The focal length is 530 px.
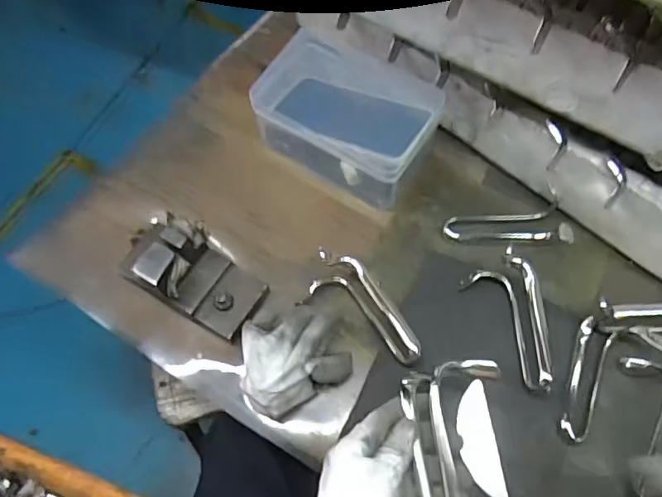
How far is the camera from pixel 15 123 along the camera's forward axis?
183.7 centimetres

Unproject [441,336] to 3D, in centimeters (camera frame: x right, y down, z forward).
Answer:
(10.4, 8.3, 49.2)

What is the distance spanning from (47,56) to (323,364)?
208.3cm

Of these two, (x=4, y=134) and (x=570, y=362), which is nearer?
(x=570, y=362)

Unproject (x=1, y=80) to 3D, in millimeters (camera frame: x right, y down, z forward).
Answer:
(-1137, -580, 1922)

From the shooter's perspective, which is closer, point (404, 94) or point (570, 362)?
point (570, 362)

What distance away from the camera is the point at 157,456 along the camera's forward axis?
1.22m

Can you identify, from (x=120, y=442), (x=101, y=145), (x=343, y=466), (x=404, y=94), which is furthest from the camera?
(x=101, y=145)

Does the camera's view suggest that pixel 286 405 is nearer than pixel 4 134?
Yes

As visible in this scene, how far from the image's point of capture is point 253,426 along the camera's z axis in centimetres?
46.5

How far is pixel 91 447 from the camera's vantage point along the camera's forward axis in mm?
1249

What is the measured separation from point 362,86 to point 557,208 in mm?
242

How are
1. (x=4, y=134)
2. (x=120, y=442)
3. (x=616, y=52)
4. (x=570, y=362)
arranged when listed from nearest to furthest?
(x=616, y=52)
(x=570, y=362)
(x=120, y=442)
(x=4, y=134)

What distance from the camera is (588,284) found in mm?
523

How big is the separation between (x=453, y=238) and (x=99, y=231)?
36.3 centimetres

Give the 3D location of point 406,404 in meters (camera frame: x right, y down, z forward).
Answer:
(0.057, 0.117, 0.395)

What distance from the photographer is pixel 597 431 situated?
1.495 feet

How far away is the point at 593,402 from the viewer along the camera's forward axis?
0.47 meters

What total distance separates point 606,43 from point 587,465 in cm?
34.7

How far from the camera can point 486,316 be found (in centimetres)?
49.6

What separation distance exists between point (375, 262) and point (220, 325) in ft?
0.53

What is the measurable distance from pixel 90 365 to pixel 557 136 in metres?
1.18

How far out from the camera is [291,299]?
515mm
